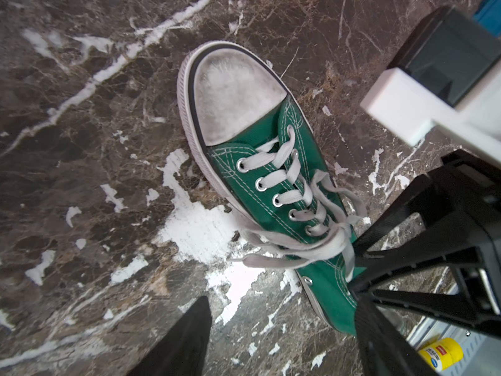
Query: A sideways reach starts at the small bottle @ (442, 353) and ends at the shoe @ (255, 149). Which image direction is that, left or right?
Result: Left
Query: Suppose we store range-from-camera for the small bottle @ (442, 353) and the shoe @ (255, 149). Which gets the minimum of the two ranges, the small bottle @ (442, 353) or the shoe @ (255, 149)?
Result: The shoe
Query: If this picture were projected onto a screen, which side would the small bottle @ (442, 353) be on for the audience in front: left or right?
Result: Right
